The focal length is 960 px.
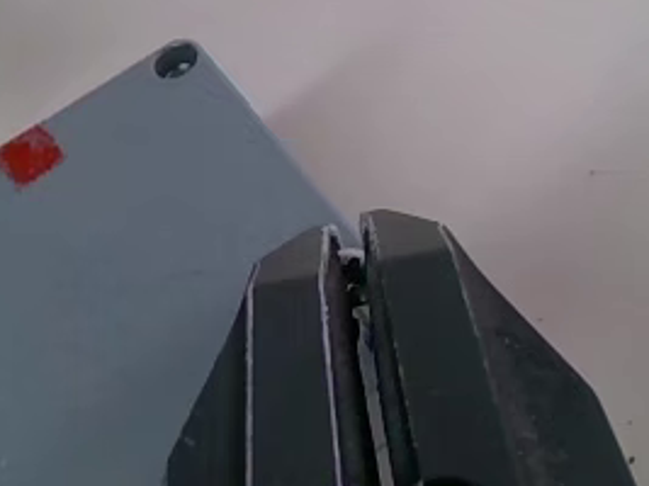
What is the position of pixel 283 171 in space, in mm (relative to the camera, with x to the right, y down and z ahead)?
(-5, -9, 123)

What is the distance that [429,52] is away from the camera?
7.79 inches

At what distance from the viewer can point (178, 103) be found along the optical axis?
0.13 m

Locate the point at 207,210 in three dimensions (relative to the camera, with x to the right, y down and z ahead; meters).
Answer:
(-0.015, -0.004, 0.120)

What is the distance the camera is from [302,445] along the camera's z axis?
6.7 centimetres

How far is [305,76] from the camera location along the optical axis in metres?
0.20

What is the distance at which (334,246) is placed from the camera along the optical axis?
0.11 m

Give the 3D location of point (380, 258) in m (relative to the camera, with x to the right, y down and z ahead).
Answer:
(0.006, 0.002, 0.097)

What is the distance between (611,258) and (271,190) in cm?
7.2

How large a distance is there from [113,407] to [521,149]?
0.334ft

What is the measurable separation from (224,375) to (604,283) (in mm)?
95

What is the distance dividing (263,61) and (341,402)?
0.462ft

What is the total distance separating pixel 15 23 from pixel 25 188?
0.11m

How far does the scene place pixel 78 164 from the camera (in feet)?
0.42

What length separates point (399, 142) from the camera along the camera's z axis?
0.608 feet

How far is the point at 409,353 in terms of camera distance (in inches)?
2.85

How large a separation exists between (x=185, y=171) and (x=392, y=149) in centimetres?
6.8

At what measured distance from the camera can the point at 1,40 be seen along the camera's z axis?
0.22 m
